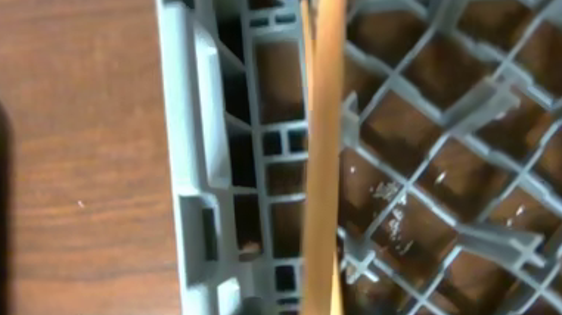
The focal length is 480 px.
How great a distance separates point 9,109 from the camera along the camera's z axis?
0.278 m

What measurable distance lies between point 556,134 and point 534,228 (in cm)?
4.8

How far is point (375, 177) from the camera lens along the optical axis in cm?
24.0

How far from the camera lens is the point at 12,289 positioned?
0.269 metres

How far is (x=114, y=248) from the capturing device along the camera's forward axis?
10.33 inches

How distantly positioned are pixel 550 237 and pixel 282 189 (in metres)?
0.133

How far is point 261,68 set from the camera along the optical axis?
249mm

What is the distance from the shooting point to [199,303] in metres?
0.154

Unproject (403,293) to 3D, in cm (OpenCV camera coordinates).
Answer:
(6.0, 6.7, 23.1)

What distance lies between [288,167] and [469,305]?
0.366 feet

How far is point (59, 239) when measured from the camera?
267 millimetres

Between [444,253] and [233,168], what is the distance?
11.1cm

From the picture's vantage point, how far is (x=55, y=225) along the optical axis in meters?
0.268

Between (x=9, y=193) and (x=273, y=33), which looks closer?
(x=273, y=33)

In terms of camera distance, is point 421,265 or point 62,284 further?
point 62,284

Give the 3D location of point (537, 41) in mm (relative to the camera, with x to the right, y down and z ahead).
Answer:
(128, -58, 232)

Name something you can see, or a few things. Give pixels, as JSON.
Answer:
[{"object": "chopsticks", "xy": [328, 119]}]

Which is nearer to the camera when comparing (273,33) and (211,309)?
(211,309)
